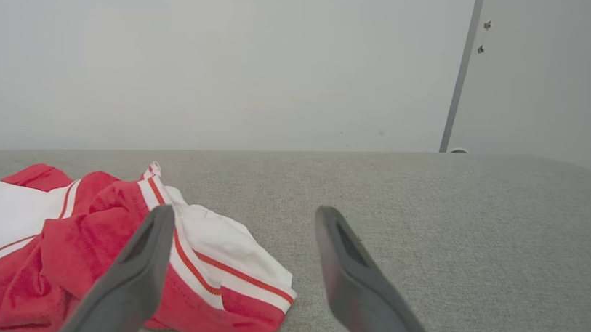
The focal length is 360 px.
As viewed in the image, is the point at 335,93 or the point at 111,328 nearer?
the point at 111,328

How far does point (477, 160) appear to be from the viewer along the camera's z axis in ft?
1.470

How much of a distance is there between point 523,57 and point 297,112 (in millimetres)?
355

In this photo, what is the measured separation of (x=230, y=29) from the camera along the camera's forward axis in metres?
0.530

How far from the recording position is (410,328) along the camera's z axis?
0.234 ft

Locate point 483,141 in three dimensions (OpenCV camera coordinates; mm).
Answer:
(315, -43, 663)

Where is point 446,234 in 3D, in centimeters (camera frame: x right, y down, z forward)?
(11.9, 5.5, 31.2)

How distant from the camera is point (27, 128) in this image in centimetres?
57.2

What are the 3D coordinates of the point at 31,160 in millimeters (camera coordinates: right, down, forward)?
(-339, -6, 415)

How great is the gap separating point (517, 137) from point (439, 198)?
1.296 ft

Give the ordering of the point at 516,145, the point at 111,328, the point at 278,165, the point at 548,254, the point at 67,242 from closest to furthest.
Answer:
the point at 111,328 < the point at 67,242 < the point at 548,254 < the point at 278,165 < the point at 516,145

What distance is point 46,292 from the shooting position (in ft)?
0.669

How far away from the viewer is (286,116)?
604mm

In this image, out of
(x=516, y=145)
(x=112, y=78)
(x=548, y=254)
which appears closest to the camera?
(x=548, y=254)

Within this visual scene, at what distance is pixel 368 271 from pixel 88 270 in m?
0.186

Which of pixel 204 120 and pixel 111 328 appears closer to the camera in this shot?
pixel 111 328

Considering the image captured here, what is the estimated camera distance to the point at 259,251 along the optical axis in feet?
0.770

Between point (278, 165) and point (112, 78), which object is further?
point (112, 78)

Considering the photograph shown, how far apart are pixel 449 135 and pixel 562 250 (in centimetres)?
36.5

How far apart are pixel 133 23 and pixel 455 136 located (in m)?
0.559

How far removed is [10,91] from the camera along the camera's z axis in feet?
1.767

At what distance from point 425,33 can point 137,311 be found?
0.584 m

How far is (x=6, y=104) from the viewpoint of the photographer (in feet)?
1.799
